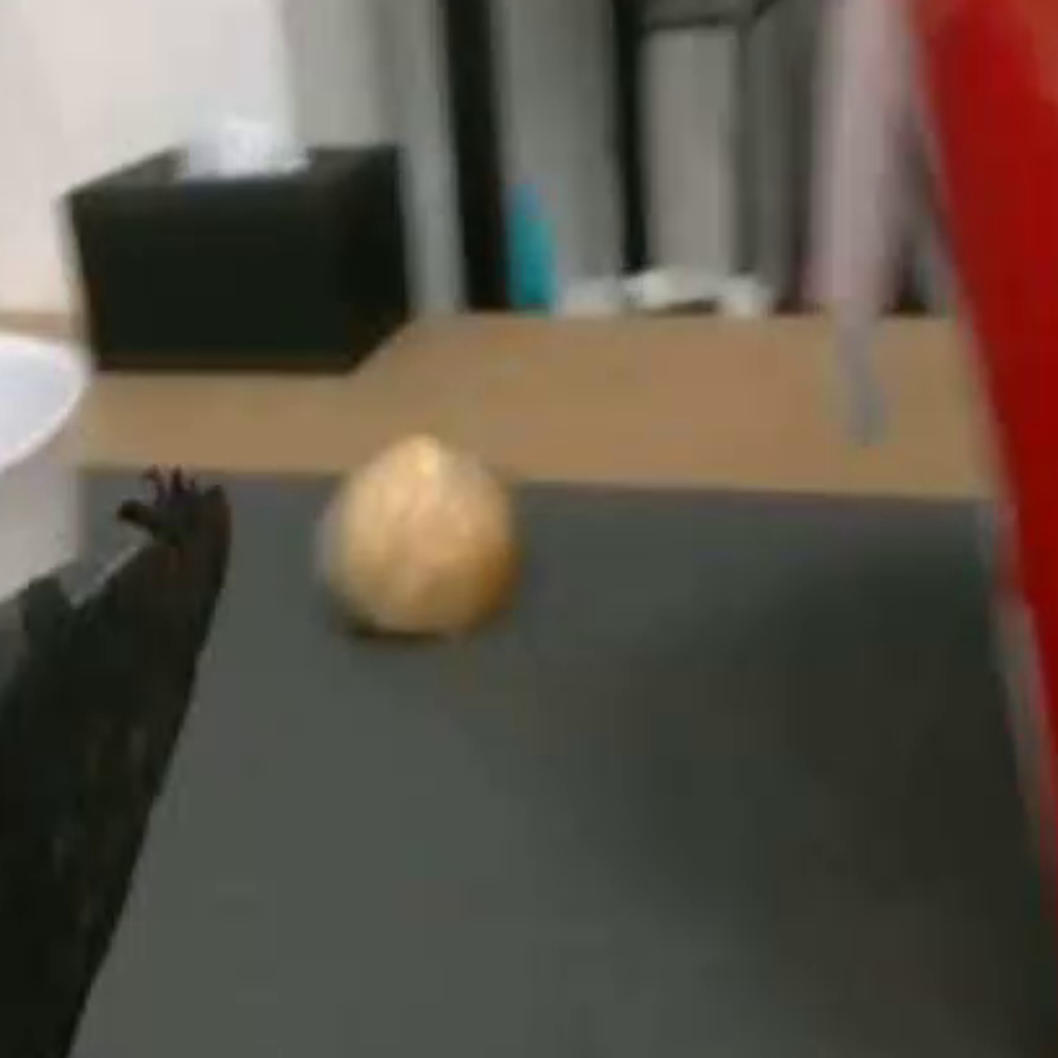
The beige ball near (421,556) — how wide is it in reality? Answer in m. approx. 0.083 m
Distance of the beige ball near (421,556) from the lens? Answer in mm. approx. 537 mm
